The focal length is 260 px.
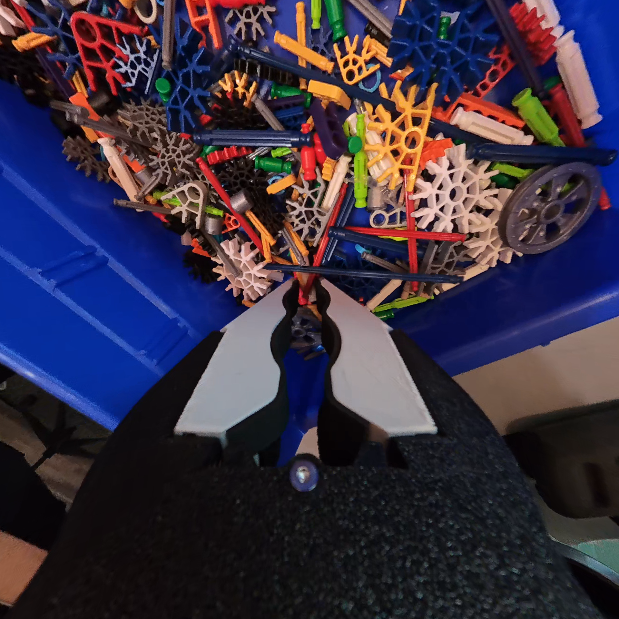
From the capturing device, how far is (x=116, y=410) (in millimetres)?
97

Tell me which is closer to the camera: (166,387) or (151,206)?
(166,387)

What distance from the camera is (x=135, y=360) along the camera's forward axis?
10.9cm

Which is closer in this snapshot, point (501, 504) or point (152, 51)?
point (501, 504)

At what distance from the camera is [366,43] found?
0.101 m

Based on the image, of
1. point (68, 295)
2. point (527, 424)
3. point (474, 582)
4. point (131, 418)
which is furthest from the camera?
point (527, 424)

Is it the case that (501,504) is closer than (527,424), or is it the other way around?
(501,504)

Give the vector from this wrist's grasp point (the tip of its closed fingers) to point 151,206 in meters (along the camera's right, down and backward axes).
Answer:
(-0.084, -0.039, 0.015)

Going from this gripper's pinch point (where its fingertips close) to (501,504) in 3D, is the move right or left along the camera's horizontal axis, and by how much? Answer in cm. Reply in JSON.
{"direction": "right", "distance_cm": 3.7}

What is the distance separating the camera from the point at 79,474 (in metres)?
1.537

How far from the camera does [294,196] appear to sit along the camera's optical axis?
13.1 cm

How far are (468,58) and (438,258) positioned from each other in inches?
2.99

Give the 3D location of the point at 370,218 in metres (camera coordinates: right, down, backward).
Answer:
(0.031, -0.046, -0.131)

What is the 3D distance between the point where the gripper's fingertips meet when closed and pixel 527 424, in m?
0.213

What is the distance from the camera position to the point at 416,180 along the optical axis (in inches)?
4.50

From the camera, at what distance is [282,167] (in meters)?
0.123

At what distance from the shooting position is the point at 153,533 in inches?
1.72

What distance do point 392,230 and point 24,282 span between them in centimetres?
15.0

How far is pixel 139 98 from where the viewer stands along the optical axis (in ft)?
0.397

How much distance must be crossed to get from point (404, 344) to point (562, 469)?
210 millimetres

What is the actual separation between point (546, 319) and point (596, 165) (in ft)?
0.230

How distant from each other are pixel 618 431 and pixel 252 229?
0.270 meters

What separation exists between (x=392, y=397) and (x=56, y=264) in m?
0.132

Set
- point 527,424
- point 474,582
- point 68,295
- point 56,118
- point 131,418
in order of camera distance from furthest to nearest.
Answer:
1. point 527,424
2. point 56,118
3. point 68,295
4. point 131,418
5. point 474,582

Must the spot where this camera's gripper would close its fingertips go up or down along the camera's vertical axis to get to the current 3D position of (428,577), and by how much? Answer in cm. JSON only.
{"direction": "down", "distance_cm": 5.6}

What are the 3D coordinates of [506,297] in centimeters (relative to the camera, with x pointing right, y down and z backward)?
(9.3, -0.6, -12.3)

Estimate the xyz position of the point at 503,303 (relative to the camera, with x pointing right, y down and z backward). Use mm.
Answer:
(91, -3, -122)
